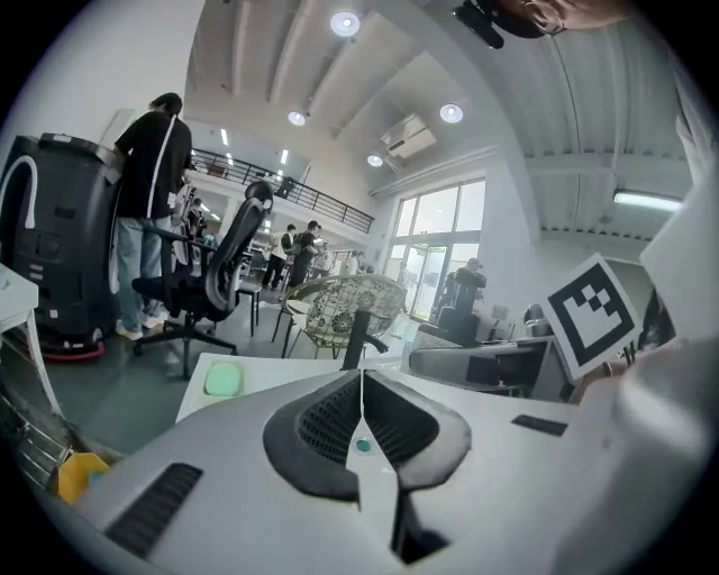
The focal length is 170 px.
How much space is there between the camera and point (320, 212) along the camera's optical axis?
5.567 metres

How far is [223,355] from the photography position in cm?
29.9

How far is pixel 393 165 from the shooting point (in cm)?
494.5

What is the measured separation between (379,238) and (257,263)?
4.152m

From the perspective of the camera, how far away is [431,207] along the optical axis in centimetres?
488.9

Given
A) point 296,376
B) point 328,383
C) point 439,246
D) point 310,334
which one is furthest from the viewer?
point 439,246

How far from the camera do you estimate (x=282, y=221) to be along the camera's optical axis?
507.1 centimetres

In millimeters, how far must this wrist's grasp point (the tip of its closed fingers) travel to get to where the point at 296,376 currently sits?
309

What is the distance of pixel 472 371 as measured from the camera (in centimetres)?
11.2

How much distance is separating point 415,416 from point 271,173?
21.897 feet

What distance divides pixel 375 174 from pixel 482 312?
19.678 ft

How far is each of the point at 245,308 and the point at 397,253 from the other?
4.859 m

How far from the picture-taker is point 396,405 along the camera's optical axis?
74mm

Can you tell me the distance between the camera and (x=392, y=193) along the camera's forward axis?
19.253 ft

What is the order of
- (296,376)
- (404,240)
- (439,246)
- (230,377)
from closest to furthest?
(230,377) → (296,376) → (439,246) → (404,240)

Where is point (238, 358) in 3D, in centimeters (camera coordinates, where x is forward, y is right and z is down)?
(31.3, -27.1, 15.6)

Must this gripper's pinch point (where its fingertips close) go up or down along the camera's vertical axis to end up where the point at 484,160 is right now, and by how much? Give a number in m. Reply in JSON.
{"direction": "up", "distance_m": 3.453}

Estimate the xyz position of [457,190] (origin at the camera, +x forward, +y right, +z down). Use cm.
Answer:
(421.2, 286.7, -292.0)

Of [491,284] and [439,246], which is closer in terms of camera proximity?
[491,284]

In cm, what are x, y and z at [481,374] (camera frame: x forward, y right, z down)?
(10.8, 9.4, 6.7)

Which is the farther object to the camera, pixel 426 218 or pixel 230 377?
pixel 426 218

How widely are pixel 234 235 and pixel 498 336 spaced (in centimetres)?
386.2

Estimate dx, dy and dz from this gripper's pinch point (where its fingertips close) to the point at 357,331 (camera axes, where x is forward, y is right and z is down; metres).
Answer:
(0.304, -0.016, 0.055)

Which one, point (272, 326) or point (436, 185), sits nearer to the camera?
point (272, 326)

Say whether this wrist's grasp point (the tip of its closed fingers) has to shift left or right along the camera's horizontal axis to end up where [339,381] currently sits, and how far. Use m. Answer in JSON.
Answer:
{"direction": "left", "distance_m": 0.020}

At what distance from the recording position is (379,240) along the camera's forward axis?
6.020 meters

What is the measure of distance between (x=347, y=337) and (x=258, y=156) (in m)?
6.517
